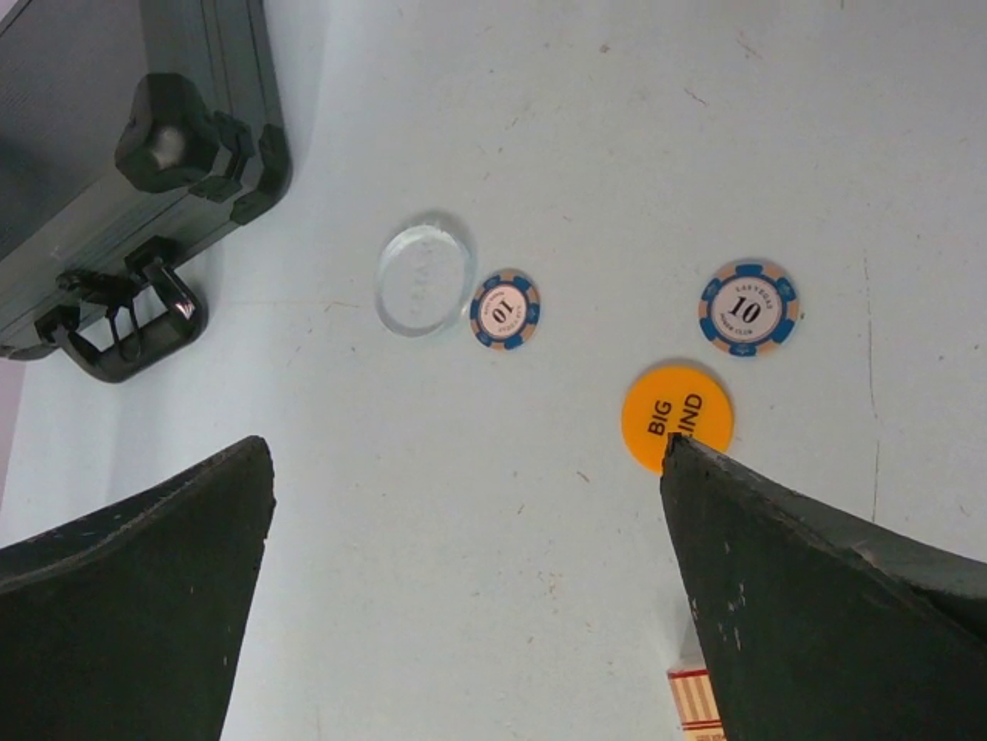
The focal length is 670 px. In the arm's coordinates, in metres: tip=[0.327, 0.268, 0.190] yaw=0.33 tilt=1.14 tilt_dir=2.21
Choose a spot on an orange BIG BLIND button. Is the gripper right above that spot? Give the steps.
Orange BIG BLIND button: pixel (677, 405)
Going straight down, the gripper lands at: (683, 466)
Offset right in the picture: about 0.000 m
Offset up in the picture: about 0.027 m
Picture right, in the arm's axes = (cos(yaw), sin(yaw)) = (cos(0.33), sin(0.33)) = (0.946, 0.324)
Picture up, in the arm's axes = (-sin(yaw), cos(yaw)) = (-0.324, 0.946)
Move = offset right * picture right + offset up * picture up = 0.000 * (0.946, 0.324) + 0.027 * (-0.324, 0.946) = (-0.009, 0.026) m
New position = tip + move = (0.327, 0.268) + (-0.009, 0.026) = (0.318, 0.294) m
Distance to move = sqrt((-0.009)^2 + 0.026^2) = 0.028 m
Lined up (within 0.02 m)? 0.028 >= 0.02, so no
